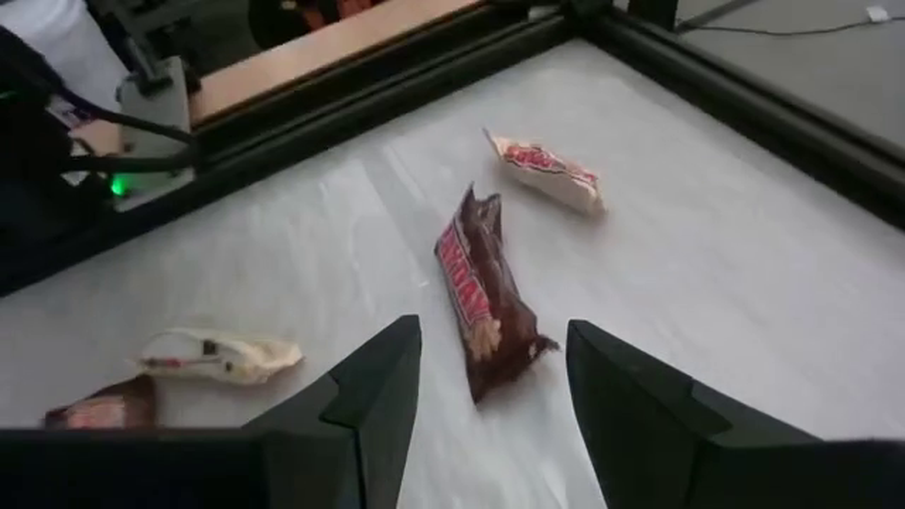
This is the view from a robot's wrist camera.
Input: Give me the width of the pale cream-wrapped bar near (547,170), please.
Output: Around 1.9 centimeters, I'd say.
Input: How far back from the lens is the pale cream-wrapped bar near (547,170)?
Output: I'd estimate 21.5 centimeters.
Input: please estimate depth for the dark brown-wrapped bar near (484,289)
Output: The depth is 17.1 centimeters.
